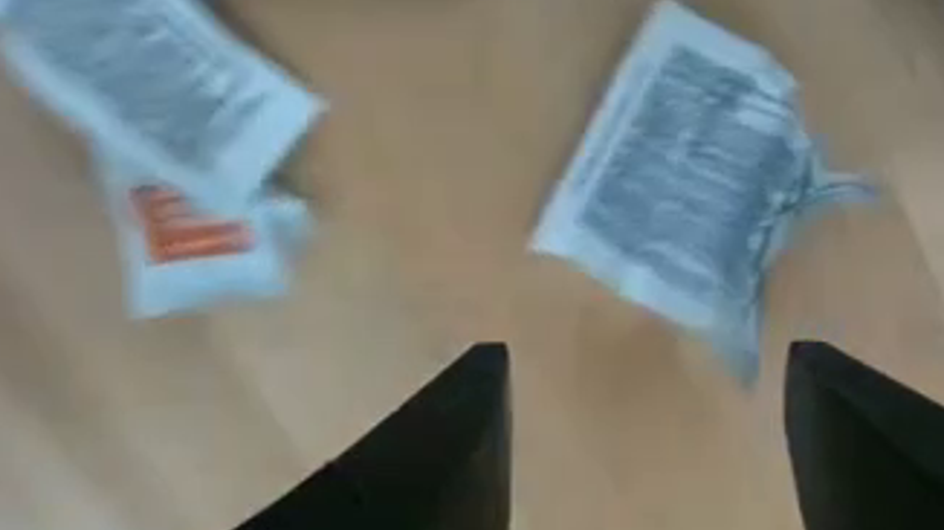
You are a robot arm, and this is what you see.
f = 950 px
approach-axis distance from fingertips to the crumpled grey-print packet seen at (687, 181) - 5cm.
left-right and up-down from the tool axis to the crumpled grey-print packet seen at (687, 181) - Right 1cm, then up 1cm.
